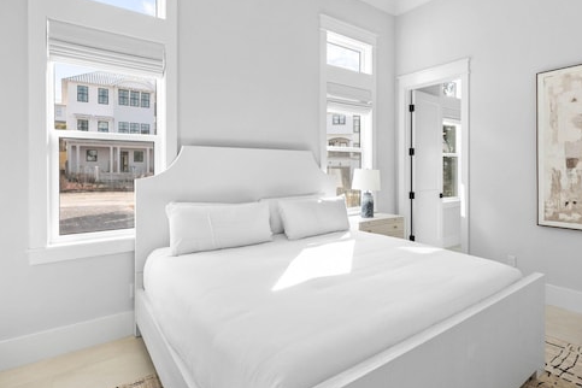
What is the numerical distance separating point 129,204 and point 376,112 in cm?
281

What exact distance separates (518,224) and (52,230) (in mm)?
3806

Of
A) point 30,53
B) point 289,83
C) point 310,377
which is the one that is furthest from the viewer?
point 289,83

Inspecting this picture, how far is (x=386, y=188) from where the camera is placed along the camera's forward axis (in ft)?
14.2

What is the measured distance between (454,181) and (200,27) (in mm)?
4228

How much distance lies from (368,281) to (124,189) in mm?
2055

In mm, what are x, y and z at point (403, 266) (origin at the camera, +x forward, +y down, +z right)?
(1991, 413, 644)

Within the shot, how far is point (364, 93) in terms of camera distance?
4045 millimetres

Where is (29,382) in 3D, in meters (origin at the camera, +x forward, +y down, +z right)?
(2.26, 1.07, -1.48)

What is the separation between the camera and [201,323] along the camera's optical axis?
1.47 metres

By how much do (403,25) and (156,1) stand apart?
9.38ft

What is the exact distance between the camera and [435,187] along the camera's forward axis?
15.3 ft

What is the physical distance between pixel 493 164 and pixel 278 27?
250 cm

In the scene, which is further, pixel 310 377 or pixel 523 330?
pixel 523 330

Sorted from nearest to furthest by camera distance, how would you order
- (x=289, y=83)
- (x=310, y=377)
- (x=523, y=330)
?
(x=310, y=377)
(x=523, y=330)
(x=289, y=83)

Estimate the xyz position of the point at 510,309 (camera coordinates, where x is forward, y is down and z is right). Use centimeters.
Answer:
(166, 56, 107)

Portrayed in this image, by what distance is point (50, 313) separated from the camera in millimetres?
2539

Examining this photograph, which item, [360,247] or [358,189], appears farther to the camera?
[358,189]

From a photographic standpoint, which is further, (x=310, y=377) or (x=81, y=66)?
(x=81, y=66)

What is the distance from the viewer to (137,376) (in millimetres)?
2256

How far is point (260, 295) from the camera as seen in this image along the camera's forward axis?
5.25 ft

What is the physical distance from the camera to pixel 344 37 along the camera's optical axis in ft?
12.9

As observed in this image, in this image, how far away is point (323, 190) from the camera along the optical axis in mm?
3610
